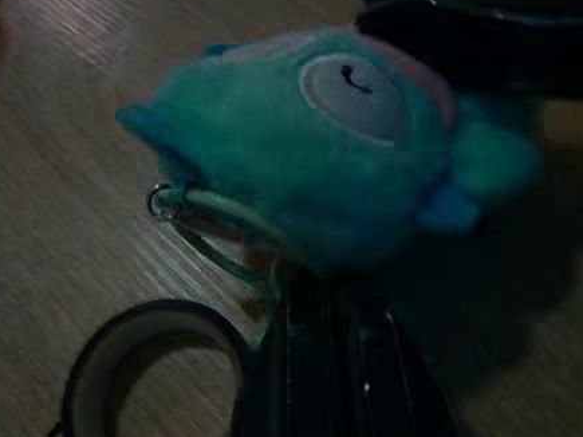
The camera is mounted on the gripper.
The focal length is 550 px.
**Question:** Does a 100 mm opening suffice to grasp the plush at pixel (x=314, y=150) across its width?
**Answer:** Yes

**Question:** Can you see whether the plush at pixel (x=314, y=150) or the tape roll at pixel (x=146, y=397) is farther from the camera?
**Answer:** My answer is the tape roll.

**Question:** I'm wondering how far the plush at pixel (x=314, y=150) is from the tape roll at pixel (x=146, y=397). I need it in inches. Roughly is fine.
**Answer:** That's roughly 3 in.

